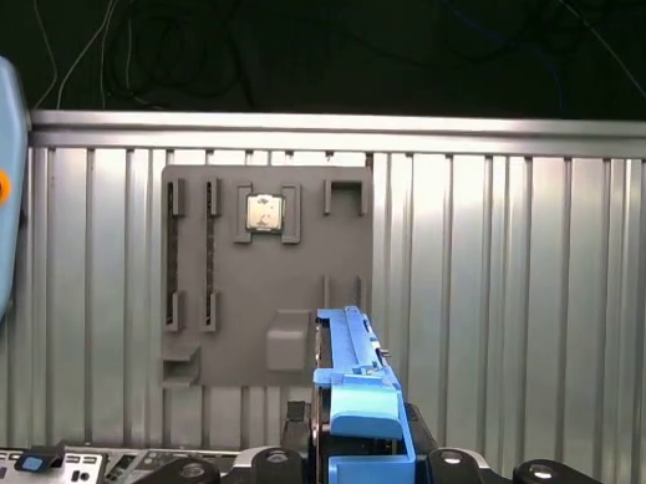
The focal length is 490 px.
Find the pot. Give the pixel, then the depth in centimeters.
Pot not found.
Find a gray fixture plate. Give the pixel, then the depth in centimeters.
(224, 342), 48.4 cm
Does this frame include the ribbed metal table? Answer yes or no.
Yes.
